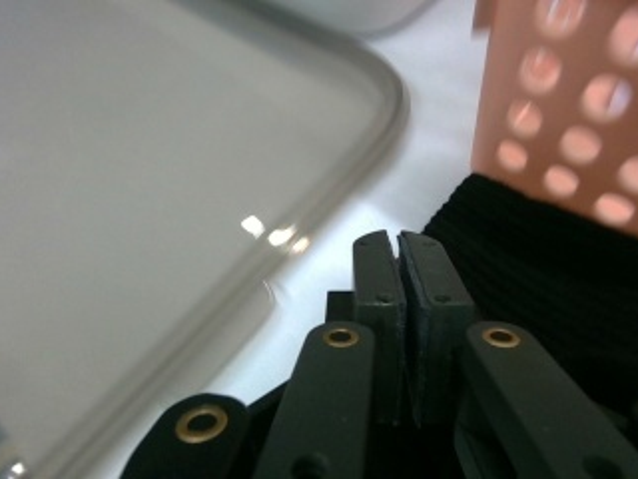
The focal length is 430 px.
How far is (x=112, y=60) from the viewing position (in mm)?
202

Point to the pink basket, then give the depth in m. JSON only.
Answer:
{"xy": [633, 120], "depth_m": 0.084}

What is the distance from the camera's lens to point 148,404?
0.125m

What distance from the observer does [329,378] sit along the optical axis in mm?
61

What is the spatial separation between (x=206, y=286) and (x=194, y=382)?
0.029 m

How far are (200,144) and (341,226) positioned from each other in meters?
0.067

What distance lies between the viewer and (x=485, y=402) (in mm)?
60

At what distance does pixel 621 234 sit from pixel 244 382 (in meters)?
0.103

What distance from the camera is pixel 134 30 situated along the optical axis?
211 mm

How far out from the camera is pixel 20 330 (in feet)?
0.468

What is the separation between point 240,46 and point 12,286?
0.128 meters

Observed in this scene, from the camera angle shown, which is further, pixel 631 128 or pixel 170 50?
pixel 170 50

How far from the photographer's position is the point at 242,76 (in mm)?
184

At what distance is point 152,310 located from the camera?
0.455 ft

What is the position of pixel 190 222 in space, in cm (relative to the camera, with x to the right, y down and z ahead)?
(-4.4, -0.6, 15.3)

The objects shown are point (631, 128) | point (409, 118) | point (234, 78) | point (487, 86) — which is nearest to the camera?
point (631, 128)

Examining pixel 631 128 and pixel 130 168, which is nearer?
pixel 631 128

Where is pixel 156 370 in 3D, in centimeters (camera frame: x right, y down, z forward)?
(-4.7, 3.8, 12.9)
